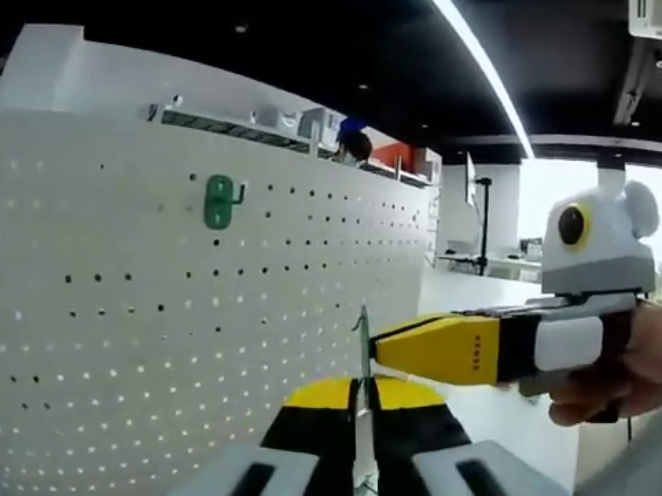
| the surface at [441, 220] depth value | 5.07 m. |
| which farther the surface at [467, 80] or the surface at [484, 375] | The surface at [467, 80]. |
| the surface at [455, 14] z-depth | 1.43 m. |
